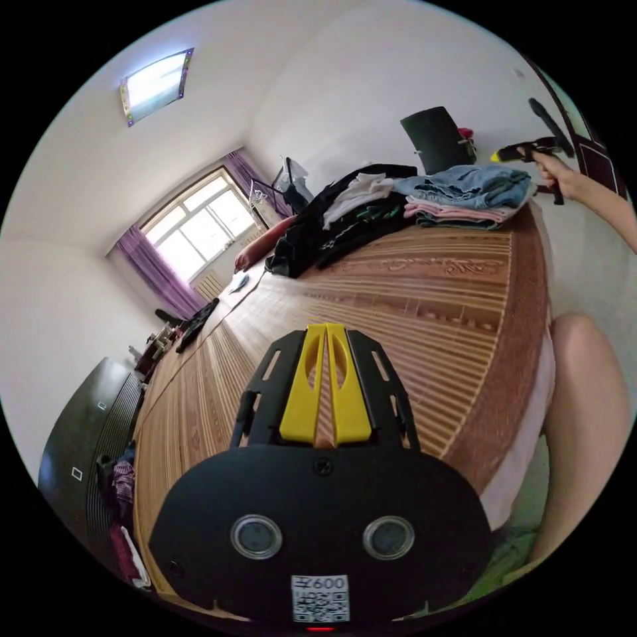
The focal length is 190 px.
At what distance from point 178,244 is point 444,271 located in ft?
14.686

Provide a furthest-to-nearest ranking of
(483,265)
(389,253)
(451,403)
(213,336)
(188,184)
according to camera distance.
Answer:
(188,184)
(213,336)
(389,253)
(483,265)
(451,403)

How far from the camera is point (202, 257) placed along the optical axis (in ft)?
10.993

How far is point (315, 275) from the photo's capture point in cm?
62.8

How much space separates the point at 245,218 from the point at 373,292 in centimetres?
430.0

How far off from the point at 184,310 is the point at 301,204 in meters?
2.971

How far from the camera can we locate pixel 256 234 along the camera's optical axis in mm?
3669

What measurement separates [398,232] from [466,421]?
0.520 meters

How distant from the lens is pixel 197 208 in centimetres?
297.5

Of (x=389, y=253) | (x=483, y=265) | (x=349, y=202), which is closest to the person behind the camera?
(x=483, y=265)

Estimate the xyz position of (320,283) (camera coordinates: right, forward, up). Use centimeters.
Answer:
(-0.4, 57.2, 13.0)

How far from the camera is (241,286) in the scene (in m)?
1.238

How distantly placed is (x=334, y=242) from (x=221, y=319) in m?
0.770

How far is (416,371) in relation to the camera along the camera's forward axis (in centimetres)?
24.0

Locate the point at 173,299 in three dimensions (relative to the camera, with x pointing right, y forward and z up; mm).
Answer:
(-2948, 3015, 514)

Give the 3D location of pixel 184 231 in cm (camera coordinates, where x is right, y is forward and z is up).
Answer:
(-286.9, 298.2, 195.8)

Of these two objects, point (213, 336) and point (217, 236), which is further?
point (217, 236)

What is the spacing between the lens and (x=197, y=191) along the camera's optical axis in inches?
111.75

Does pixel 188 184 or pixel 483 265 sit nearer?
pixel 483 265

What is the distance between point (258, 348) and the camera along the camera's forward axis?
540 mm

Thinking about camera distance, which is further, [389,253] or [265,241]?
[265,241]

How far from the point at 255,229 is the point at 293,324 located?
3.988 m

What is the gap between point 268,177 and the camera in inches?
122.29
